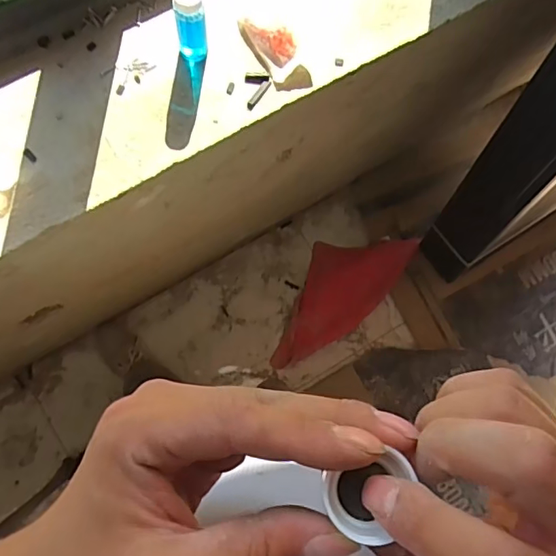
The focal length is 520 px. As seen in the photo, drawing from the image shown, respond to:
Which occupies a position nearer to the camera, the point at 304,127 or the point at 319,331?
the point at 304,127

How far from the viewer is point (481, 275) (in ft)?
4.630

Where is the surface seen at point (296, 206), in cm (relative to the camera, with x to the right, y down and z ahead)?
(4.8, -18.4, 133.9)

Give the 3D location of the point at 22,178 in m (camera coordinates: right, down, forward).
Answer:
(-0.301, -0.117, 0.610)

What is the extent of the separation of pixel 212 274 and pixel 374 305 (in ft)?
1.424

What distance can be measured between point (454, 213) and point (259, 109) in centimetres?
66.5

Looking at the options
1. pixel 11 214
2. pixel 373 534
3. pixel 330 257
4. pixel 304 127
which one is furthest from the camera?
pixel 330 257

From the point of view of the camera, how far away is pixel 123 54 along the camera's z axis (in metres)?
0.638

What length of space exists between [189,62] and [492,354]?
1.113 metres

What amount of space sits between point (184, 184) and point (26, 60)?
9.43 inches

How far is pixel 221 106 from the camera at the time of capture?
646 millimetres

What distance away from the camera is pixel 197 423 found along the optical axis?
0.177 m

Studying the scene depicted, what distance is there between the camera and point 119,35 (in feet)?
2.104

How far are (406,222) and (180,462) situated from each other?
1293mm

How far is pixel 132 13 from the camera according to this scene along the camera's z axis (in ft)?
2.139

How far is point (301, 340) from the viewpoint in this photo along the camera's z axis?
1.327 metres

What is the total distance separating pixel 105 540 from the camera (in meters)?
0.182

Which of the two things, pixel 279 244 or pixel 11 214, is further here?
pixel 279 244

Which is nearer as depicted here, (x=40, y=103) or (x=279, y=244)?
(x=40, y=103)

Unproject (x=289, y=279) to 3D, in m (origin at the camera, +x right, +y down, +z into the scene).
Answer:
(0.032, 0.003, 1.382)

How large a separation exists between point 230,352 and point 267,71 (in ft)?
2.778

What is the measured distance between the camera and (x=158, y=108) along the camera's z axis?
63.8 centimetres

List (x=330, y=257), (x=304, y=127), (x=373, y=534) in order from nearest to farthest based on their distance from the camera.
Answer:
(x=373, y=534) → (x=304, y=127) → (x=330, y=257)
